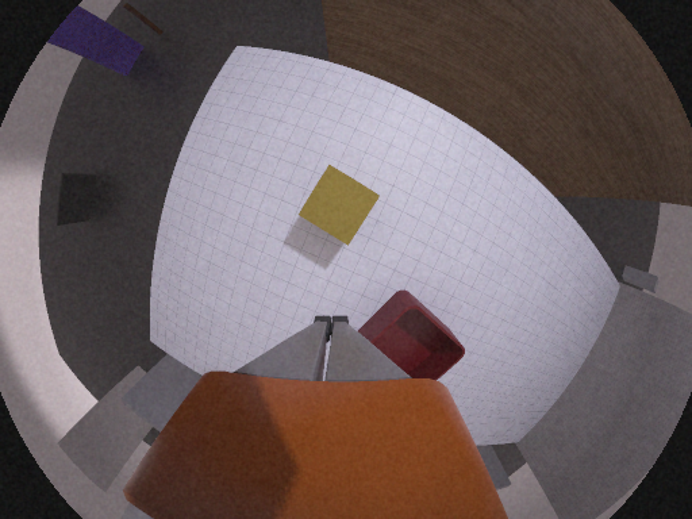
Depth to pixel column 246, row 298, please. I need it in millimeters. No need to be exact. 322
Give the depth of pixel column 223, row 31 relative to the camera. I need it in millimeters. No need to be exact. 875
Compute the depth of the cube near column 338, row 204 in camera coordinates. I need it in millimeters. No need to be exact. 233
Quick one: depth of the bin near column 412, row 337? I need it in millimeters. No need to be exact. 331
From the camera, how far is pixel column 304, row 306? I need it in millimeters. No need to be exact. 324
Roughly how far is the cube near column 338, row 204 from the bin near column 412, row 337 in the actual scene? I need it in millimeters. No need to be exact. 230
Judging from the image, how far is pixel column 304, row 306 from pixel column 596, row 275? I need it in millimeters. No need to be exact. 663
